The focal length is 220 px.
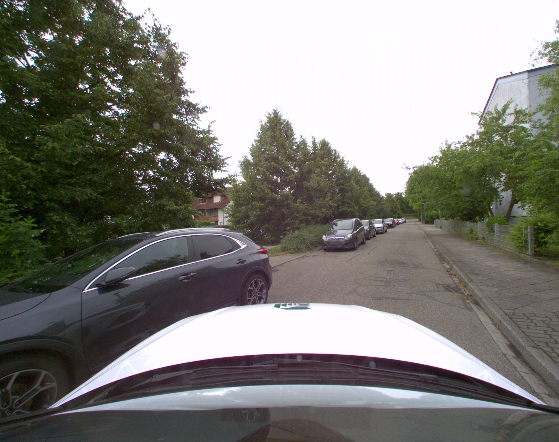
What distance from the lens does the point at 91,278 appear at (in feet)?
6.98

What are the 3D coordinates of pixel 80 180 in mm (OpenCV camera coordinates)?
(-4846, -978, 5609)

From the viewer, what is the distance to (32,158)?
16.8 feet

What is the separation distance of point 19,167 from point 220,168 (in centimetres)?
563

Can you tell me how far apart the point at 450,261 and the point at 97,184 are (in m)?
10.5

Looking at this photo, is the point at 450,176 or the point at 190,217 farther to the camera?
the point at 450,176

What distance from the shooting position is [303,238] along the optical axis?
39.2 ft

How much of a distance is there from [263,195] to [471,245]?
11.4 meters

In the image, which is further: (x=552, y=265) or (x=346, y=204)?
(x=346, y=204)

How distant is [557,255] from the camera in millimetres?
6173

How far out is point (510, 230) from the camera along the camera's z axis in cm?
732

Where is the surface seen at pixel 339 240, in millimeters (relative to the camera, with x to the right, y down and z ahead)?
(2928, 932, 10538)

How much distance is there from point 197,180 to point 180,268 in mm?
6543

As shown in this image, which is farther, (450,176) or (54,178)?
(450,176)

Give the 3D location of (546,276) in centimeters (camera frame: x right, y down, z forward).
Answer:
(590, 121, 462)

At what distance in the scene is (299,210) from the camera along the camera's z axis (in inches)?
566

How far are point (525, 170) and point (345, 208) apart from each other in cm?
1670

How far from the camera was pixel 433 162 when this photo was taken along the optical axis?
612 inches

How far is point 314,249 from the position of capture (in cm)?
1168

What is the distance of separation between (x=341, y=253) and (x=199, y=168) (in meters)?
7.07

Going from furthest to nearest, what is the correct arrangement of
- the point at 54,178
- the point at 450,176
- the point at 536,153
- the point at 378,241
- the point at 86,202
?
1. the point at 450,176
2. the point at 378,241
3. the point at 536,153
4. the point at 86,202
5. the point at 54,178

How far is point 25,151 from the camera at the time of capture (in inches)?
200

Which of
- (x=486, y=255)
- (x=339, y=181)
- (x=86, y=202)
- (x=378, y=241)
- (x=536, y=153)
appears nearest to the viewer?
(x=86, y=202)
